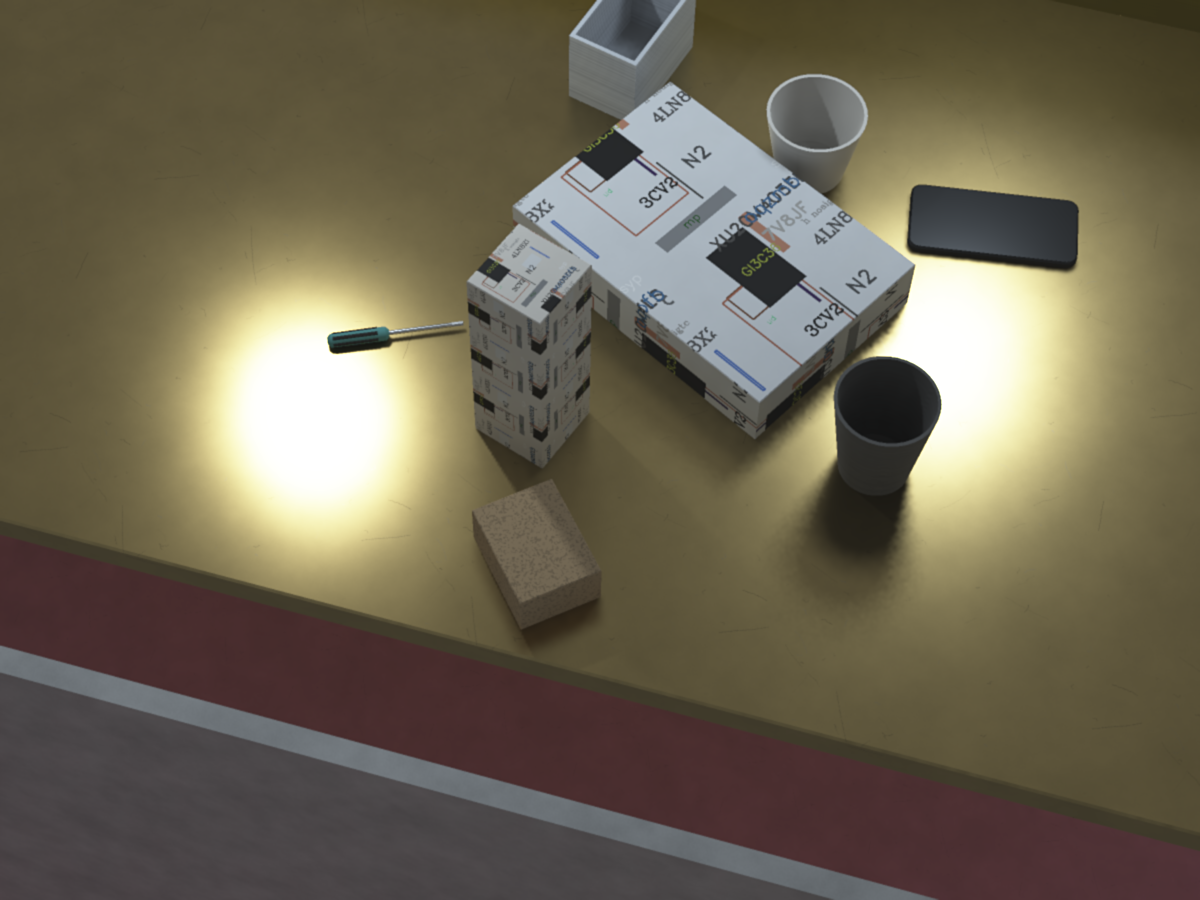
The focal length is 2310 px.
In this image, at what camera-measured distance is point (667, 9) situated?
2153mm

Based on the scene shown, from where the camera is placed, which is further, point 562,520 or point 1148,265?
point 1148,265

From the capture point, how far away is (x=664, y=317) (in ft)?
6.386

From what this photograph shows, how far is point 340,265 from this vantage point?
204.2 centimetres

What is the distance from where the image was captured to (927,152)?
83.39 inches

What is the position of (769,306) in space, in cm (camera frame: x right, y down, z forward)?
(14.4, -12.2, 195.4)

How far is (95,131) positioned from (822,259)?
26.81 inches

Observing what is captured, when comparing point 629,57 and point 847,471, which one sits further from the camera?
point 629,57

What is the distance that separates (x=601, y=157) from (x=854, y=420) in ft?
1.093

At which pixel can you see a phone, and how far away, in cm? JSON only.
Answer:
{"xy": [993, 226], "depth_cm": 206.4}

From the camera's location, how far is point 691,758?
9.149 ft

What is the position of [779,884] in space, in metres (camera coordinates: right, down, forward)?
(0.124, 0.300, 1.593)

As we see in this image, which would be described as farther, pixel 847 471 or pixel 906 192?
pixel 906 192

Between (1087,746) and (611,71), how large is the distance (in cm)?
73.9

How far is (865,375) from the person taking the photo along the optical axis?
188.9cm

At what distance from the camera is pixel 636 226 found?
1.997 m

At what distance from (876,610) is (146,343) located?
667 millimetres

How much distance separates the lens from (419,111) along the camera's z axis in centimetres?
213.6
